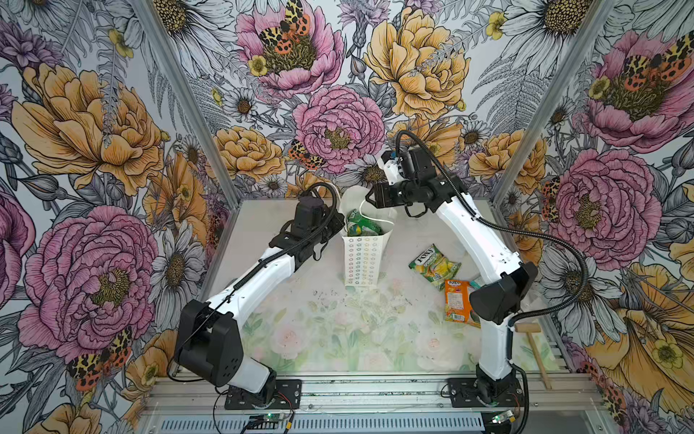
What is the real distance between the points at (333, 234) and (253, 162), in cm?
58.6
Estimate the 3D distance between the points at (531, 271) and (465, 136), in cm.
68.9
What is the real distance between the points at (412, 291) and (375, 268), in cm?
18.2
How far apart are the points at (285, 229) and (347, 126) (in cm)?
53.0
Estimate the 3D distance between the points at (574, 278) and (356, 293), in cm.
68.1
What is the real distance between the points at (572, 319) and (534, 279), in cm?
52.4
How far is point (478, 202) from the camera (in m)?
1.249
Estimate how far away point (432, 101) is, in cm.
94.1
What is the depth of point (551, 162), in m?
0.941
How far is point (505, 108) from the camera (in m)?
0.958
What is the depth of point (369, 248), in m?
0.807
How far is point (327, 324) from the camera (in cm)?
88.3
